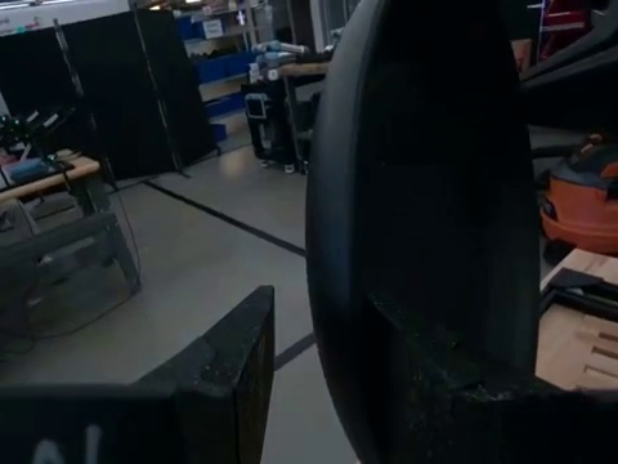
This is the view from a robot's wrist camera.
Seen from the camera, the surface at (489, 398) lies at a depth of 6 cm.
Seen from the camera, the surface at (44, 330) lies at a depth of 229 cm.
Seen from the camera, the surface at (170, 343) lies at a depth of 207 cm.
